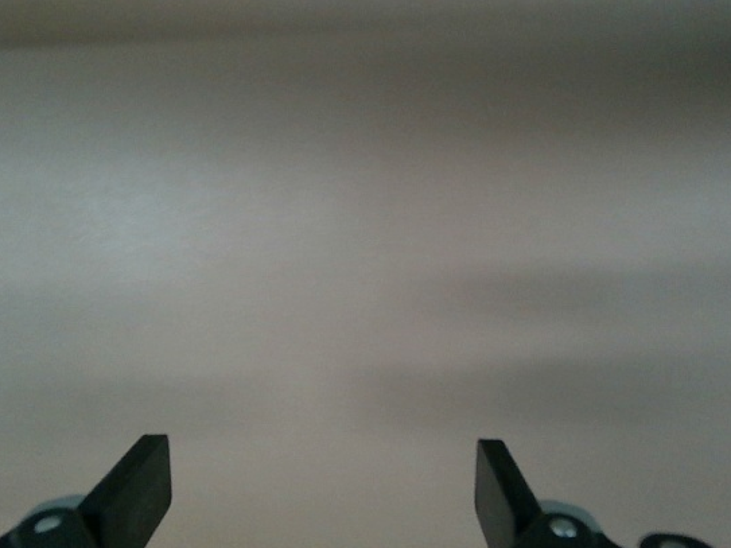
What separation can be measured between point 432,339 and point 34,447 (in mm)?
290

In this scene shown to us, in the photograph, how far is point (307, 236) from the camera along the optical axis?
1.151ft

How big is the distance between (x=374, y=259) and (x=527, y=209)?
106 mm

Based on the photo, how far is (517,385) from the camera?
13.86 inches

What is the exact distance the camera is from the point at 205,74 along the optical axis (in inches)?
13.66

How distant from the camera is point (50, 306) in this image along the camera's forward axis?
0.360 metres

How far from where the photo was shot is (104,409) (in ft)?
1.189

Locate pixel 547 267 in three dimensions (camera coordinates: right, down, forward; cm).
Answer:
(12.1, -0.5, 34.7)

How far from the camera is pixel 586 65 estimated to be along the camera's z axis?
33.8 cm

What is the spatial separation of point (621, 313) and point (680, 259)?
53 millimetres

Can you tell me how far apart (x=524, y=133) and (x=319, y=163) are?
0.450 ft

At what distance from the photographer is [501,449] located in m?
0.141

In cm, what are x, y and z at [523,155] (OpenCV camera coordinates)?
(10.4, -7.9, 34.3)

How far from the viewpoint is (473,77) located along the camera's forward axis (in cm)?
34.1

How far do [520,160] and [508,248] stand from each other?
59 mm

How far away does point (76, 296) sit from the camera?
1.177 feet

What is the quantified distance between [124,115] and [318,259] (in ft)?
0.544

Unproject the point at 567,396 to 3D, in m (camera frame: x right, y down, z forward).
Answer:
(0.135, 0.082, 0.351)
